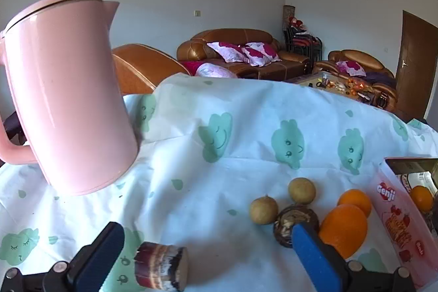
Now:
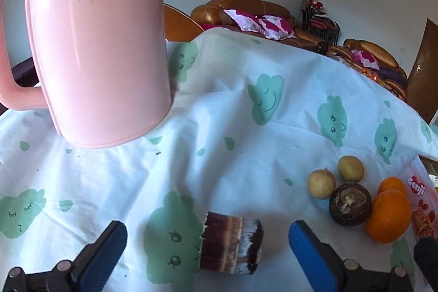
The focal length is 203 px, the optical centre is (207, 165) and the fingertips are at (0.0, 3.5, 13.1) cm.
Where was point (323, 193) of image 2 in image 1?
[262, 219]
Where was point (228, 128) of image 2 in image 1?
[176, 171]
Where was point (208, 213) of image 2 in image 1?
[143, 242]
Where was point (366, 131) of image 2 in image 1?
[327, 147]
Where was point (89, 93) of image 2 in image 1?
[65, 152]
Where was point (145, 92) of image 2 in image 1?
[109, 147]
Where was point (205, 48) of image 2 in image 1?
[161, 98]
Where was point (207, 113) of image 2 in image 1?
[161, 159]
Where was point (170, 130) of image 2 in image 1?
[132, 177]
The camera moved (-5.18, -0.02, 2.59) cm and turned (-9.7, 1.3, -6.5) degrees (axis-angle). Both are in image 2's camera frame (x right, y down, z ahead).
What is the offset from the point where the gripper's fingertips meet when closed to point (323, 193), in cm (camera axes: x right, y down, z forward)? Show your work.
In image 1: (262, 219)
Lens distortion: too large to triangulate
Depth: about 13.9 cm
Right of the camera: about 9.1 cm
Down from the camera: about 2.2 cm
From the fingertips = (right, down, depth) - fingertips = (9.1, 2.2, 13.9) - (0.0, 3.5, 13.1) = (9.1, -1.3, 0.8) cm
Between the fingers? no
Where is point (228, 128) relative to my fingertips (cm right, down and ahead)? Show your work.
In image 1: (176, 171)
Lens distortion: small
With the camera's turn undone = (176, 171) rotated by (9.7, -1.3, 6.5) degrees = (172, 133)
Parallax in x = 172 - 228 = -56 px
Pixels from centre = 172 - 207 = -35 px
Depth = (focal length * move right - pixels from centre * move ahead) / parallax = (203 * (-5.18) - (-35) * 2.59) / (-56) = (-1051.54 - (-90.65)) / (-56) = -960.89 / (-56) = 17.2 cm
Right of the camera = (x - centre x) * depth / focal length = (228 - 207) * 17.2 / 203 = 1.8 cm
Down from the camera = (y - centre y) * depth / focal length = (128 - 165) * 17.2 / 203 = -3.1 cm
From the fingertips = (right, down, depth) - fingertips = (1.8, -3.1, 17.2) - (0.0, 3.5, 13.1) = (1.8, -6.6, 4.1) cm
Between the fingers? no
